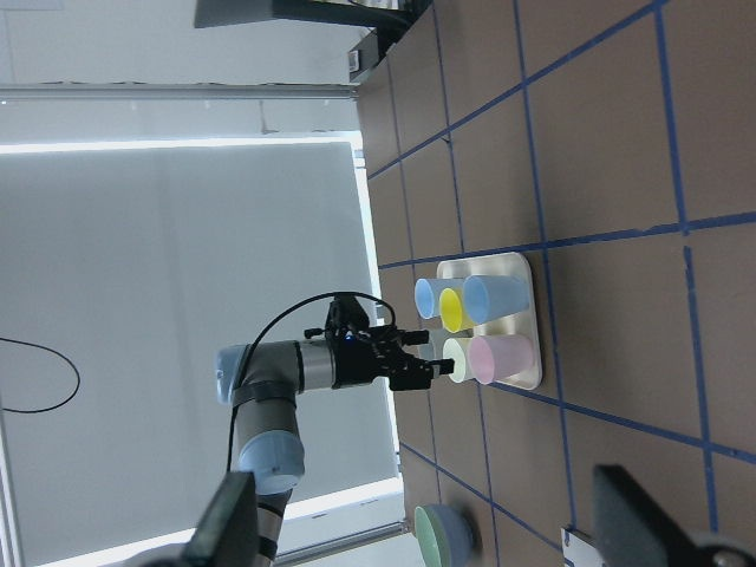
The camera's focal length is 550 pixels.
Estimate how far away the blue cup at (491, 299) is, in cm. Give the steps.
Physical span ≈ 10.0 cm
Edges: (463, 299), (528, 299)
Span in the image = 528 − 463 = 65 px
Depth = focal length × physical span / span in the image = 550 × 10.0 / 65 = 84.6 cm
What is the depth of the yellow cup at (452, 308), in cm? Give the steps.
Physical span ≈ 7.5 cm
Edges: (446, 288), (460, 329)
Span in the image = √((460 − 446)² + (329 − 288)²) = 43 px
Depth = focal length × physical span / span in the image = 550 × 7.5 / 43 = 95.9 cm
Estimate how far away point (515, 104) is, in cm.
83.2
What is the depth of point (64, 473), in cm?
220.0
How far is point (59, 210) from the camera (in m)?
2.219
